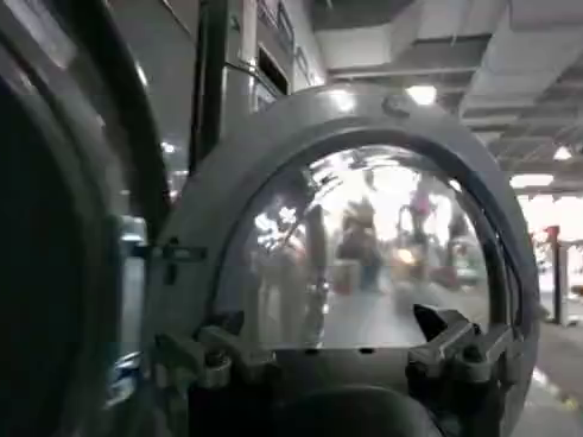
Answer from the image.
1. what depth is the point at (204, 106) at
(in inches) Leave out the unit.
21.2
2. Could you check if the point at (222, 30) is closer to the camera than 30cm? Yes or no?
no
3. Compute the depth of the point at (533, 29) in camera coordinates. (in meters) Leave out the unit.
4.295
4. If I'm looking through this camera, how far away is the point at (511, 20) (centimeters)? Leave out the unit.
423.0
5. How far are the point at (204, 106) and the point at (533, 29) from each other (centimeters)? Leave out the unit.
514.0
